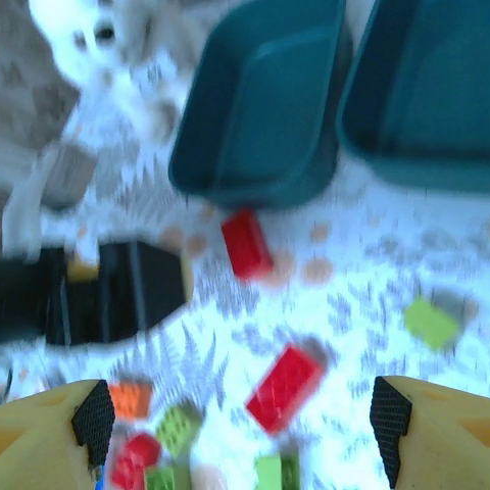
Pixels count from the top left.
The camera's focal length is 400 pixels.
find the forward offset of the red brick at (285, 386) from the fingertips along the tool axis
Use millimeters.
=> Something like 161 millimeters.
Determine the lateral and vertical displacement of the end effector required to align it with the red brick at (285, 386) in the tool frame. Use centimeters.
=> The in-plane displacement from the gripper axis to the red brick at (285, 386) amounts to 3.6 centimeters to the right and 15.6 centimeters down.
